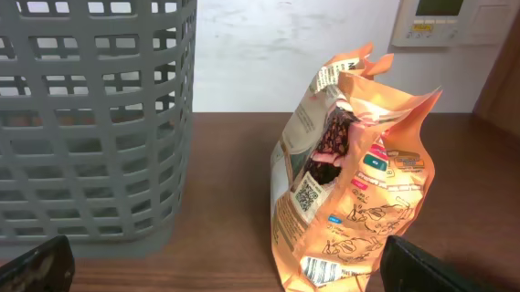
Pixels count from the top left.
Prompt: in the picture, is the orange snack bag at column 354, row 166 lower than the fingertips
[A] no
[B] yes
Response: [A]

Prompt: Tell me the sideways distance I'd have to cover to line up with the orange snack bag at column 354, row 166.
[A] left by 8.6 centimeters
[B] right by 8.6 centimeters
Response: [B]

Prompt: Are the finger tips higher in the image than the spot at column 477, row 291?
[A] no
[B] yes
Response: [B]

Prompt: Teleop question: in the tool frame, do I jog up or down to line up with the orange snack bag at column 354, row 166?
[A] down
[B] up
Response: [A]

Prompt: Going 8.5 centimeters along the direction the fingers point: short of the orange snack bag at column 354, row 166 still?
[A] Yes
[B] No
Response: [A]

